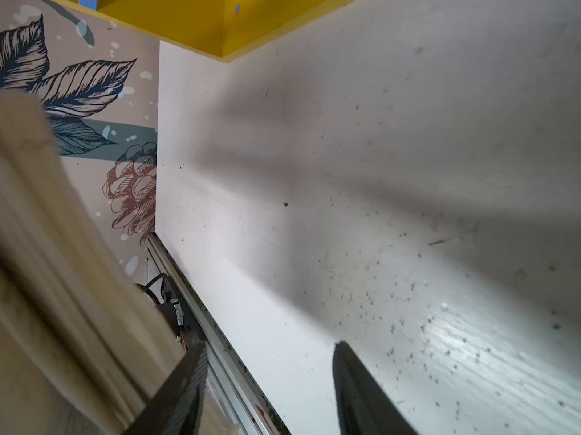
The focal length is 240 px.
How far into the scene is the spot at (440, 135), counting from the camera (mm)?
About 132mm.
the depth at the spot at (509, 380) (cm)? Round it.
Looks like 12cm.
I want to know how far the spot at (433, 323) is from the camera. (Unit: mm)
Approximately 139mm.
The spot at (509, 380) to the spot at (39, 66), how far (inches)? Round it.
The distance is about 30in.
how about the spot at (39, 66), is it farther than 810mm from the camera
No.
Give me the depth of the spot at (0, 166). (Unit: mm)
Somewhere near 59mm.
